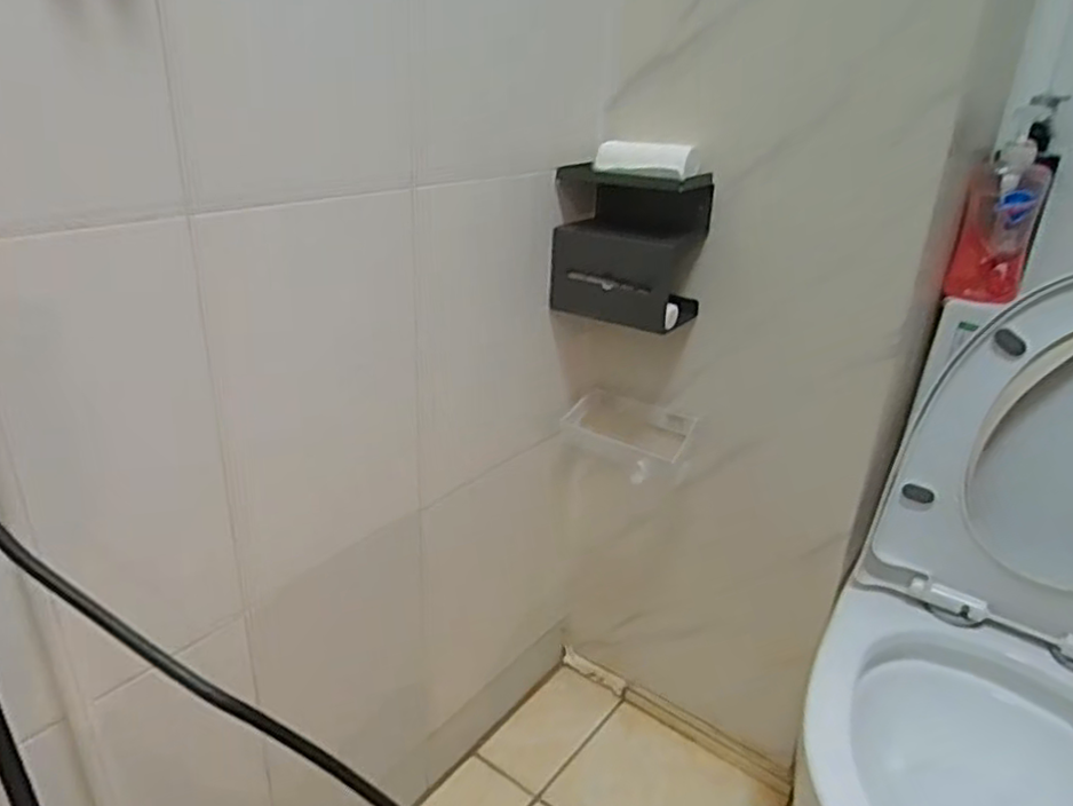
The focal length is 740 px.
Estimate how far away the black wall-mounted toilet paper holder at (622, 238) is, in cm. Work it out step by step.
Edges: (633, 142), (634, 330)
Physical span ≈ 24.9 cm
Span in the image = √((634 − 633)² + (330 − 142)²) = 188 px
Distance = focal length × physical span / span in the image = 740 × 24.9 / 188 = 98.0 cm
